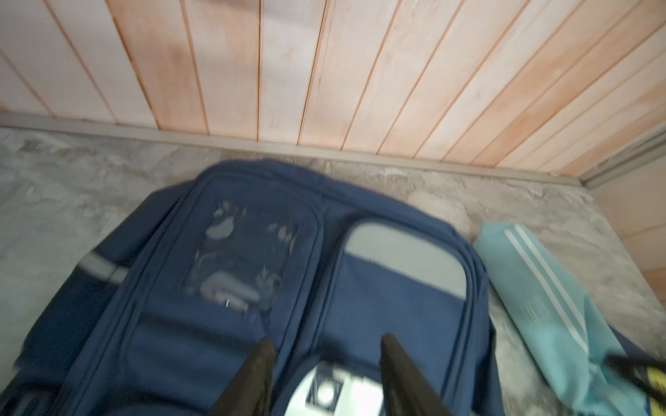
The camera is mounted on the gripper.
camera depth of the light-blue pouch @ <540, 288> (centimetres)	30
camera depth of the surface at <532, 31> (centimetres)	28
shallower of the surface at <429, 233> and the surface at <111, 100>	surface at <429, 233>
